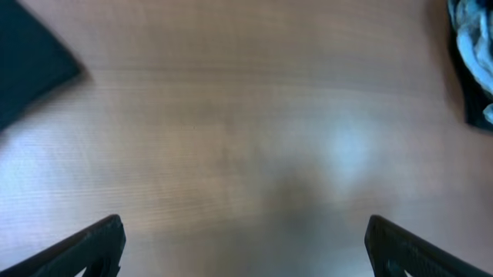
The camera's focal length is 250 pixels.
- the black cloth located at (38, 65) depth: 19.0 cm
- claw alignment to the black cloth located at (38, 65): 16.0 cm left, 4.0 cm up
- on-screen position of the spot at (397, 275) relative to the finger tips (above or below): below
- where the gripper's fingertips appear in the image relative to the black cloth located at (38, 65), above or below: below
